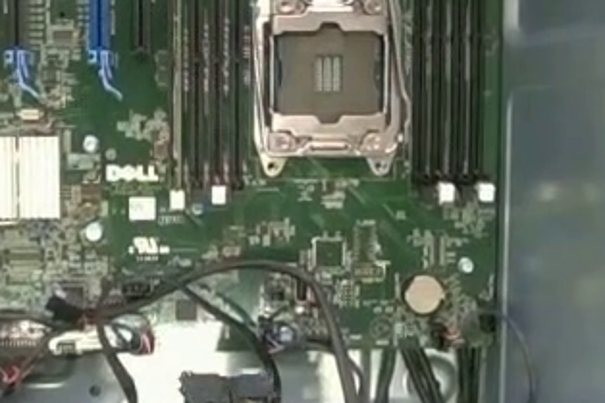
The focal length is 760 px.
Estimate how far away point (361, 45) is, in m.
0.395
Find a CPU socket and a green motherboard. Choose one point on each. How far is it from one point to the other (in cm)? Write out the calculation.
CPU socket: at (326, 47), depth ≈ 39.4 cm
Green motherboard: at (189, 22), depth ≈ 39.1 cm
Difference across the image ≈ 7.2 cm
Depth difference = 39.4 − 39.1 = 0.3 cm
Straight-line distance = √(difference across the image² + depth difference²) = √(7.2² + 0.3²) = 7.2 cm
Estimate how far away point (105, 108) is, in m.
0.394
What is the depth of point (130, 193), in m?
0.396
